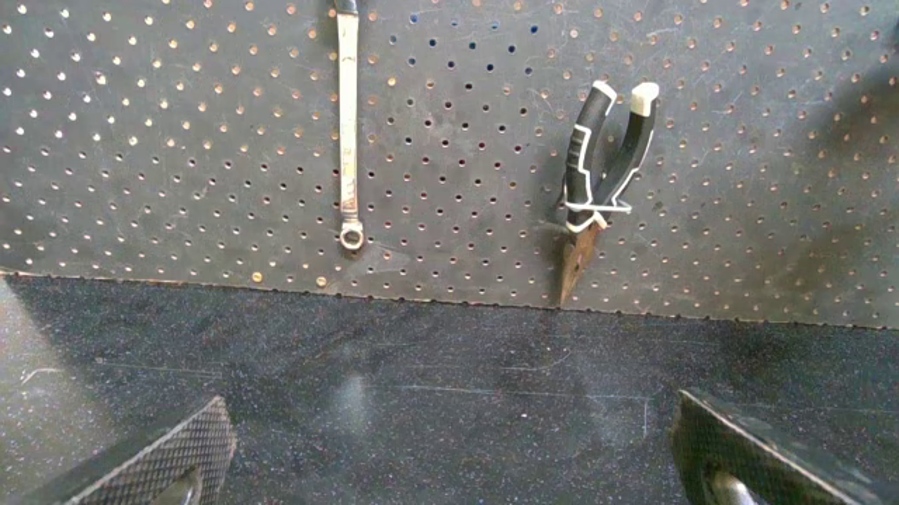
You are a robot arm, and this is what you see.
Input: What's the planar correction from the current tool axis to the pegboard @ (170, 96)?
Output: Go 20.1 centimeters to the left and 3.3 centimeters up.
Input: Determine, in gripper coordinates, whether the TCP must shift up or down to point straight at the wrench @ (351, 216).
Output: In the tool frame, the vertical direction toward the wrench @ (351, 216) is down.
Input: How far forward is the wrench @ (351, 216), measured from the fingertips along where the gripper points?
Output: Around 24.6 centimeters to go.
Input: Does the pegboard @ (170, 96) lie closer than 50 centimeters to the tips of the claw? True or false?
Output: True.
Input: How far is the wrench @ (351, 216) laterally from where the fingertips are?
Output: Maybe 8.3 centimeters to the left.
